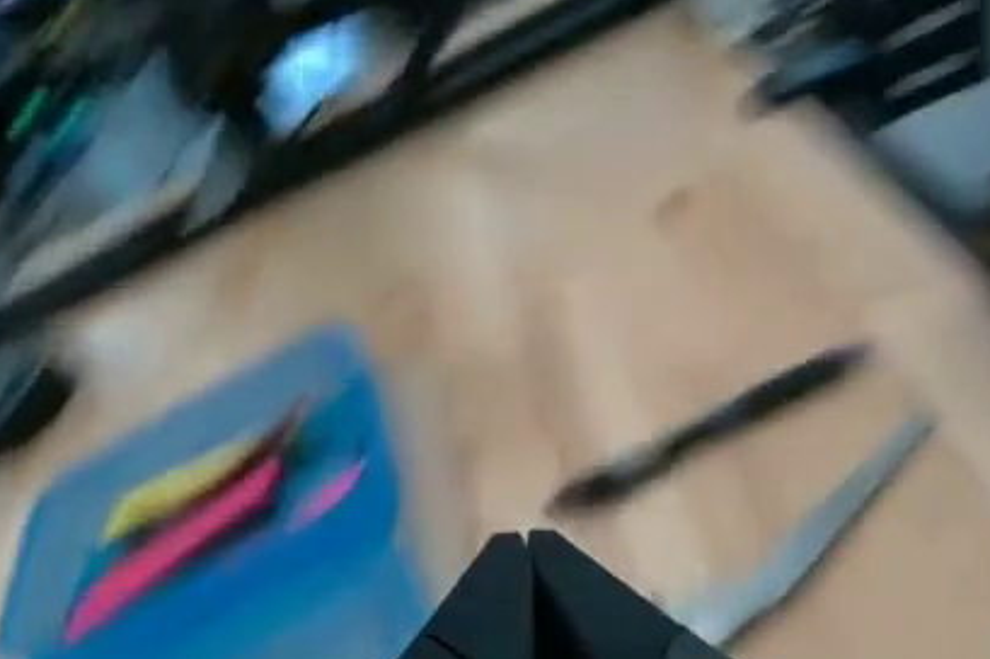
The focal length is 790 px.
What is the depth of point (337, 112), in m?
0.651
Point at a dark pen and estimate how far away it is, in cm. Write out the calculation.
Position in the image: (613, 480)
Endpoints: (552, 513), (865, 348)
Apparent span = √((865 − 552)² + (513 − 348)²) = 354 px
Actual span ≈ 13.6 cm
Depth = focal length × actual span / apparent span = 790 × 13.6 / 354 = 30.4 cm
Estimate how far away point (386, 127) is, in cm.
63.9
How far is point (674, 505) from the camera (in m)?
0.294
